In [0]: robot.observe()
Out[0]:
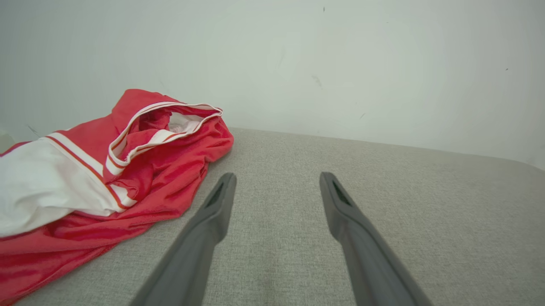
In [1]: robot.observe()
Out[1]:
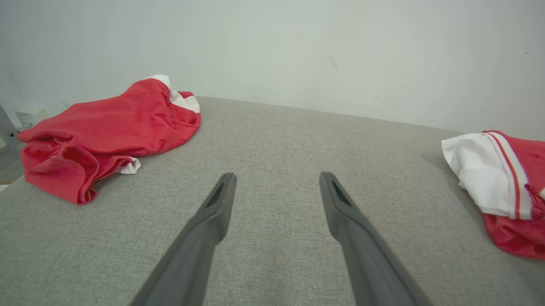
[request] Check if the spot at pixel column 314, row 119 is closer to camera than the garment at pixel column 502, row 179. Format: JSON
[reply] {"result": false}
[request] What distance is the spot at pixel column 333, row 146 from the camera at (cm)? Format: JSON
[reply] {"result_cm": 31}
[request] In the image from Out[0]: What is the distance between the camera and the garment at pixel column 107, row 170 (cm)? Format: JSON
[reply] {"result_cm": 19}
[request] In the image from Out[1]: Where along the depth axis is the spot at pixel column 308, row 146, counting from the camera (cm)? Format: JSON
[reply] {"result_cm": 30}
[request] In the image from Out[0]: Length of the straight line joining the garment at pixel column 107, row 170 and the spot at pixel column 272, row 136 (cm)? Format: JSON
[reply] {"result_cm": 25}
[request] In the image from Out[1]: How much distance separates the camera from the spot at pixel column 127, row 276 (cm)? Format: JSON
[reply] {"result_cm": 16}
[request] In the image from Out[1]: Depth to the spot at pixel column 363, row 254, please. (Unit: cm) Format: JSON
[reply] {"result_cm": 6}
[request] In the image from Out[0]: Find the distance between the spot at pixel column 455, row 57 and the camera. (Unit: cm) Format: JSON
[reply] {"result_cm": 55}
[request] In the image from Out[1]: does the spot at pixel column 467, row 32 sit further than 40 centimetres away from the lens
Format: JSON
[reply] {"result": true}
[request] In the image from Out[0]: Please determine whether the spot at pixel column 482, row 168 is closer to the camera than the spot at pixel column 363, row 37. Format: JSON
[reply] {"result": true}
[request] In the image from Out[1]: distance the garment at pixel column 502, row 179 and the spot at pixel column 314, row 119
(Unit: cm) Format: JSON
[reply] {"result_cm": 26}
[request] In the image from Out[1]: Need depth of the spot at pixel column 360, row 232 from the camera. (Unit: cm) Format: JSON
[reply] {"result_cm": 7}
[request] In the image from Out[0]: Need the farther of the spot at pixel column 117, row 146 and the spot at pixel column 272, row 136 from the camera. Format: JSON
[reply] {"result": "spot at pixel column 272, row 136"}
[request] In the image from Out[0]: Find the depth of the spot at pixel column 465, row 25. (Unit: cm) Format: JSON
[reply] {"result_cm": 51}
